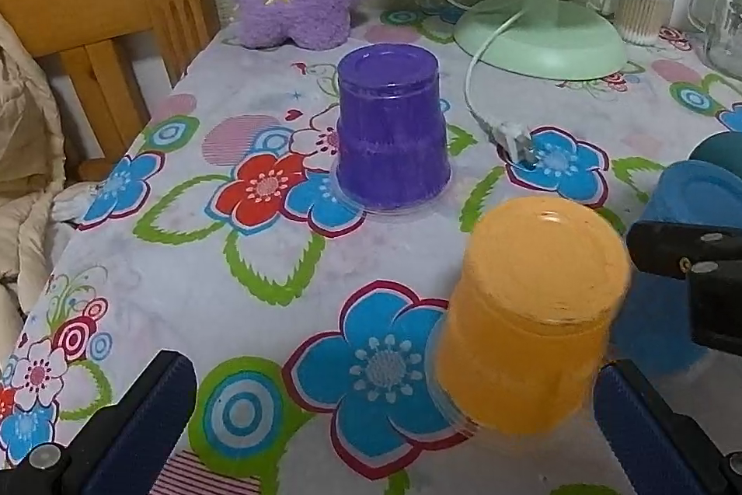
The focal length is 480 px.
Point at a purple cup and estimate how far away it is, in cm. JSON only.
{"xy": [393, 130], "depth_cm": 24.0}
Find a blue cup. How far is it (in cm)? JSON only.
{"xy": [695, 189], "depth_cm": 15.7}
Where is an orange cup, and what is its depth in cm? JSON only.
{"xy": [544, 277], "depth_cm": 13.7}
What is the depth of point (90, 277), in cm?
24.8
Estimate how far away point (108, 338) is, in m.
0.216
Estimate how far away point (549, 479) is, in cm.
16.2
